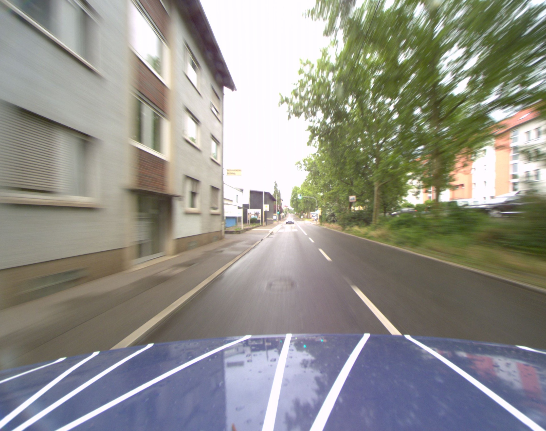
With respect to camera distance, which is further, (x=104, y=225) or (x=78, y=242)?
(x=104, y=225)

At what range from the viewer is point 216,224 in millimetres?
14047

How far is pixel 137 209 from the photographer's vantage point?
750 centimetres

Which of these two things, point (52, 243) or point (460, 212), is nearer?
point (52, 243)

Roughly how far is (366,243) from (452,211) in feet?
17.5

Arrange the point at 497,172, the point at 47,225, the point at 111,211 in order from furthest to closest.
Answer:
the point at 497,172 → the point at 111,211 → the point at 47,225

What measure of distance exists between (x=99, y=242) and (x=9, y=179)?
205cm

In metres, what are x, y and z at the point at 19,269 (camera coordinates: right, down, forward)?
(-4.17, 0.90, 4.14)

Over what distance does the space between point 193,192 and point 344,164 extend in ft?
50.2

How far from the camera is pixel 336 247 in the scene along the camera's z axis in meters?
11.6

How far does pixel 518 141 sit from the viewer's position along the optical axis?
103ft

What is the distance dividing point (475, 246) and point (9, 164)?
1059 cm

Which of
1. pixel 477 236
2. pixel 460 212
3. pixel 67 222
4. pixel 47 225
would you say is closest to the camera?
pixel 47 225

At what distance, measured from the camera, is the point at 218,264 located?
8114 millimetres

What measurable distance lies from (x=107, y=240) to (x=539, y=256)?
10349 mm

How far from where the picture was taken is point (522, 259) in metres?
5.19

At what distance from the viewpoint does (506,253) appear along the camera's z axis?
6.47m

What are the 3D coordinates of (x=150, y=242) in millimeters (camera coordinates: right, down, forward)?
(-4404, 1008, 8742)

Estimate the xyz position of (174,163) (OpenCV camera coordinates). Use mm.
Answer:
(-3702, -1974, 9152)

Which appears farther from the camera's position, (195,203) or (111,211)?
(195,203)

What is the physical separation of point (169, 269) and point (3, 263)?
3839 millimetres

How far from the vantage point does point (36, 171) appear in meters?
4.48

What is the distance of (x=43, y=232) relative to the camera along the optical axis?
4.52 meters
